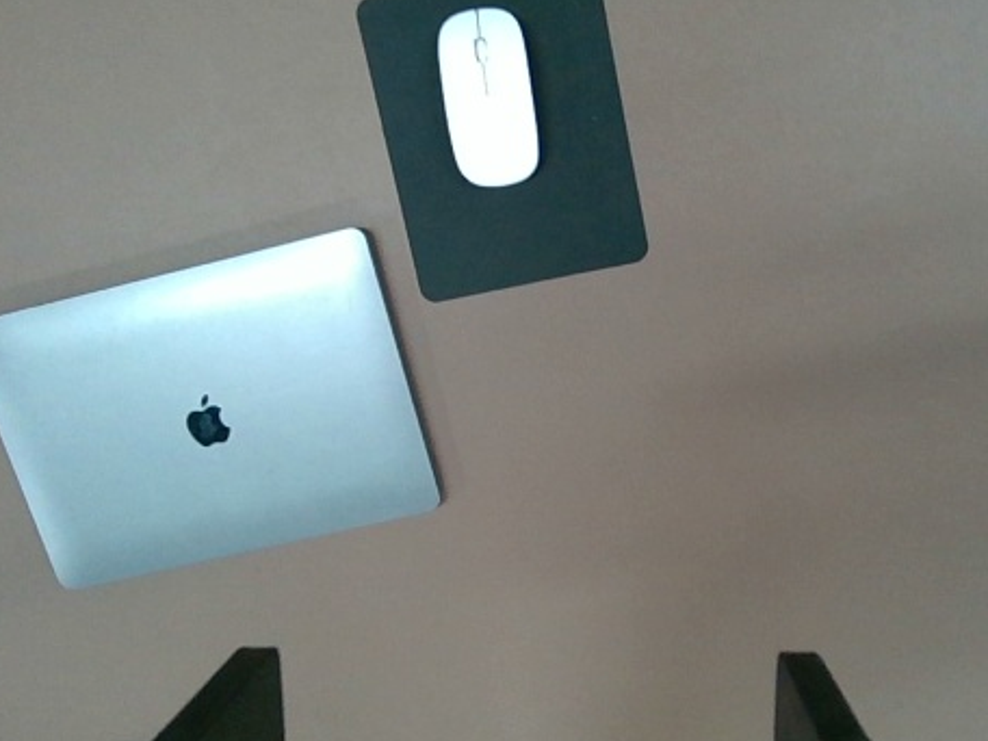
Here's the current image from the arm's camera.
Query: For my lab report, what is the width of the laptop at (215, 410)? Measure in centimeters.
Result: about 21.1 centimeters
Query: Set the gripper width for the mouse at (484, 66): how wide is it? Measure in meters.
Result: about 0.057 meters
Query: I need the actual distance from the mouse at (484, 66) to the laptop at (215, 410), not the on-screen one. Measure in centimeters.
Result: about 31.1 centimeters
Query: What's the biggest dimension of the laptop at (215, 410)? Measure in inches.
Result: about 12.0 inches
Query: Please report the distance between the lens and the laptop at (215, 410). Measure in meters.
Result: about 0.609 meters
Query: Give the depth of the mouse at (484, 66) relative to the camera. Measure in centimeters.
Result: about 55.1 centimeters
